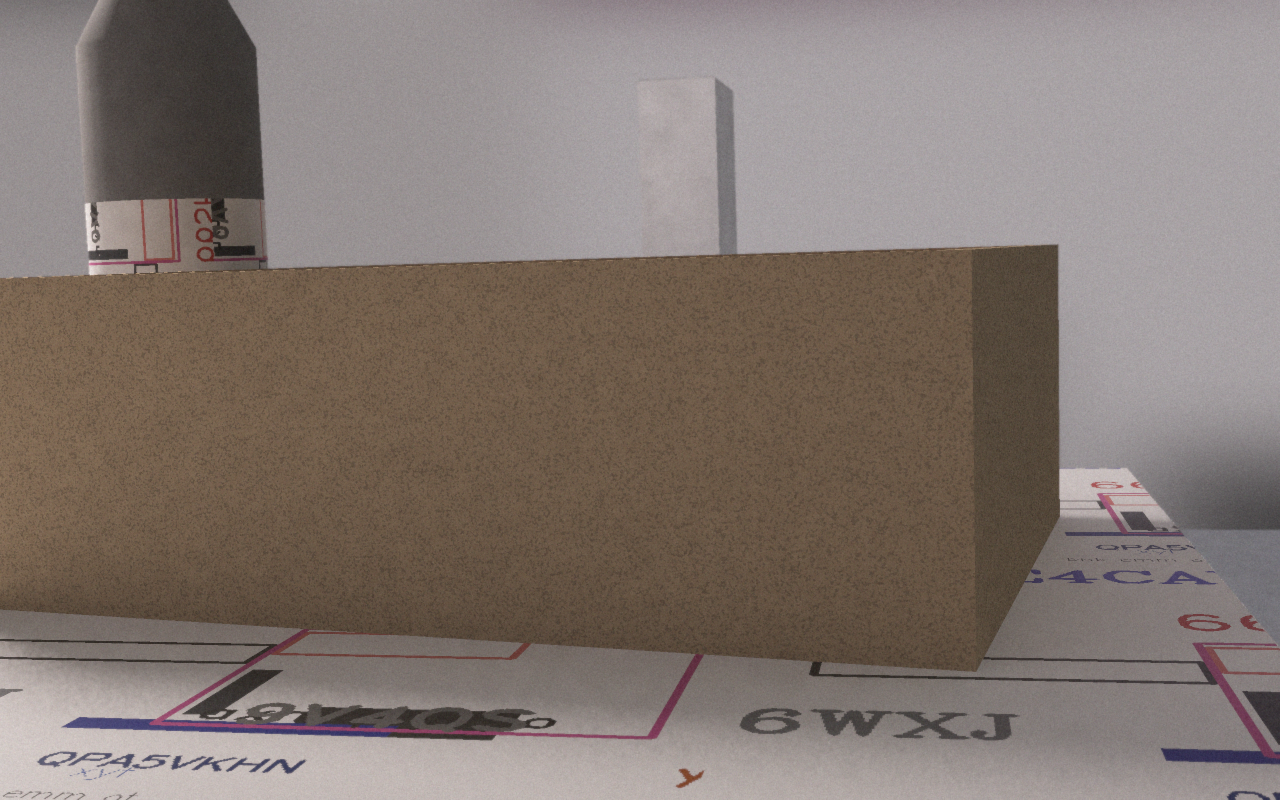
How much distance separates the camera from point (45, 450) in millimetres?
547

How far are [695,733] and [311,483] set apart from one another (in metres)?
0.180

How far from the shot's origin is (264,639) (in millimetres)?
504

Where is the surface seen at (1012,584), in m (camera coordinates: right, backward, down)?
(0.126, -0.520, 0.062)

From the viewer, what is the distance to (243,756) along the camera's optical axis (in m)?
0.385

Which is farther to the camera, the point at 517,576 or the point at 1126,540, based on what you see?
the point at 1126,540

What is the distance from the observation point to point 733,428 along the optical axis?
45.8 cm

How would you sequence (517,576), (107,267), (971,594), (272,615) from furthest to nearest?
1. (107,267)
2. (272,615)
3. (517,576)
4. (971,594)

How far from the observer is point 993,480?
0.474 metres

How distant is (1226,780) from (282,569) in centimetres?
30.6

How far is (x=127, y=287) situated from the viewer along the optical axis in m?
0.528

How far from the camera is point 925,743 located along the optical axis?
37.8cm

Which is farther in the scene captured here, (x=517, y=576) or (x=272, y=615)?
(x=272, y=615)

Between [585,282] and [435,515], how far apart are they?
0.092 meters

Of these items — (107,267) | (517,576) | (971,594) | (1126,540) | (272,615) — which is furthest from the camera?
(107,267)

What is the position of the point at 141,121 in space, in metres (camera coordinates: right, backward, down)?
(-0.240, -0.743, -0.134)

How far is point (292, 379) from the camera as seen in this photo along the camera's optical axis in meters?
0.509

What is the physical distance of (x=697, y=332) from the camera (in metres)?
0.459

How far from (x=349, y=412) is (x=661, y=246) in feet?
6.566

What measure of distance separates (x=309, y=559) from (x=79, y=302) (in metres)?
0.123

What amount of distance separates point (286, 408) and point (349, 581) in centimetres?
6.1

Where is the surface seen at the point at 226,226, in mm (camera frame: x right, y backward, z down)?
(-204, -762, -86)
